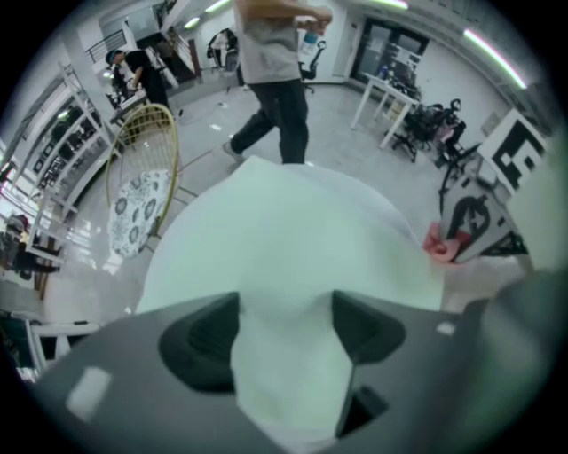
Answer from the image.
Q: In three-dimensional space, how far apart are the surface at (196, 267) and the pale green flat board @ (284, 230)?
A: 0.3 ft
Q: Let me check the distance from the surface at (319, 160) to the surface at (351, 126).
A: 3.2 ft
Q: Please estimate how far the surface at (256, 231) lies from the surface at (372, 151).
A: 6.5 ft
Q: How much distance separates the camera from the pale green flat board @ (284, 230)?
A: 0.4 ft
